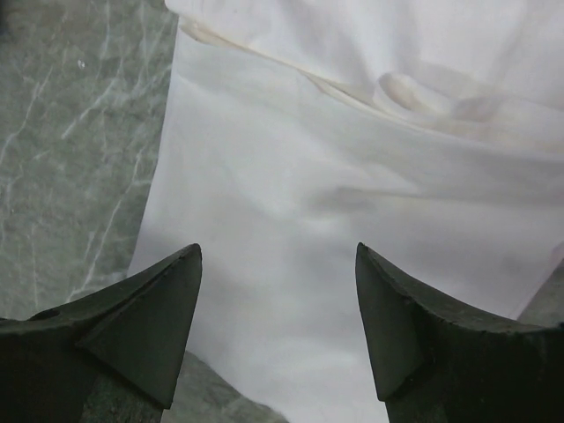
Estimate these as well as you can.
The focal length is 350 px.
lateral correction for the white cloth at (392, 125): right
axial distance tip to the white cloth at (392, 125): 3 inches
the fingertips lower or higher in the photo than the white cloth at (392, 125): lower
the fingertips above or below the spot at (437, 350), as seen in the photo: above
